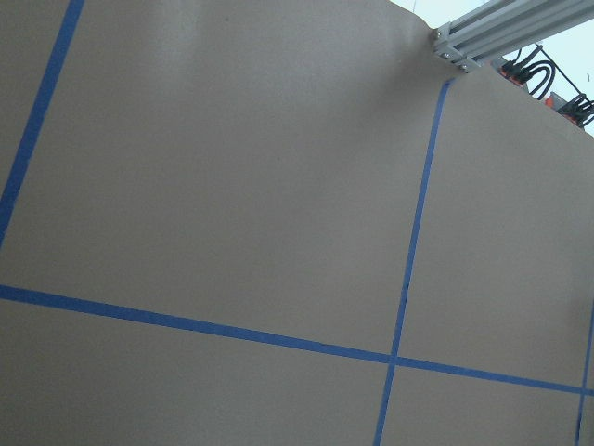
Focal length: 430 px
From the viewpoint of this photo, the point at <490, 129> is 579 mm away.
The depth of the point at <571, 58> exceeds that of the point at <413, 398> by 347 mm.
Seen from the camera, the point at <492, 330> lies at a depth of 572 mm.
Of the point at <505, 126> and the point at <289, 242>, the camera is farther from the point at <505, 126>.
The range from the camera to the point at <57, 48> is 342 mm.
